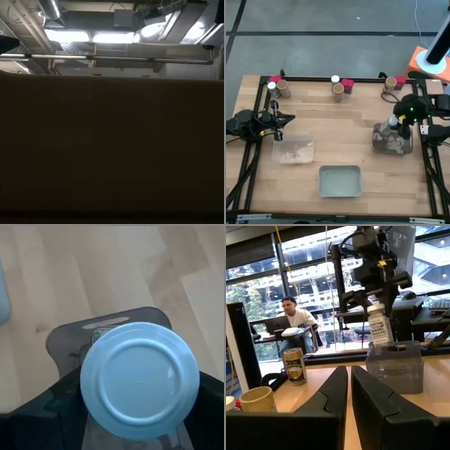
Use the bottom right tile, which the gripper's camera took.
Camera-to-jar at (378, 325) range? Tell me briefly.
That's 0.50 meters.

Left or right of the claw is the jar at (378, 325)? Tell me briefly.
It's right for the jar at (378, 325).

